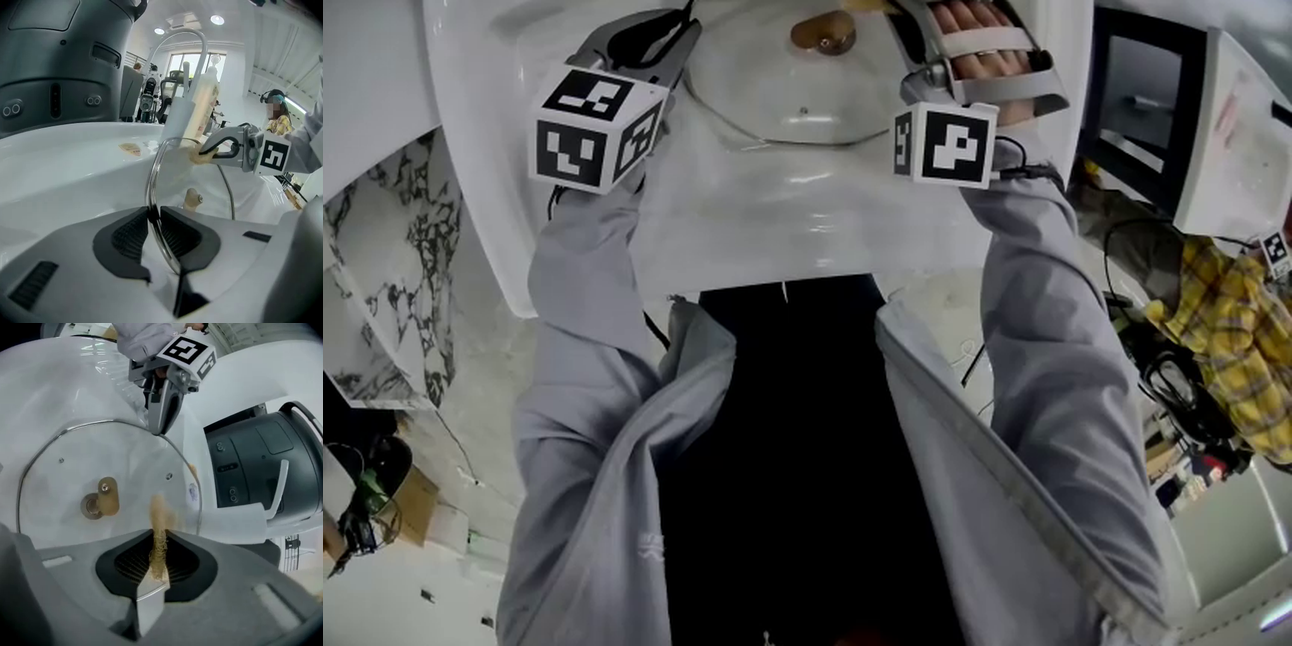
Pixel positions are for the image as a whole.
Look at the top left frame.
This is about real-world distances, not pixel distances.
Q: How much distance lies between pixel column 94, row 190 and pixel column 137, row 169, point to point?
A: 7.0 centimetres
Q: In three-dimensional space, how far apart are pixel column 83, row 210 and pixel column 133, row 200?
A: 9.1 centimetres
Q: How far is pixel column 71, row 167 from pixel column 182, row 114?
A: 22.4 centimetres
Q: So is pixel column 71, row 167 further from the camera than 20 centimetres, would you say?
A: no
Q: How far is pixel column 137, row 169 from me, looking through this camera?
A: 15.0 centimetres
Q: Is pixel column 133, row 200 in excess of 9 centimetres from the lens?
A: yes
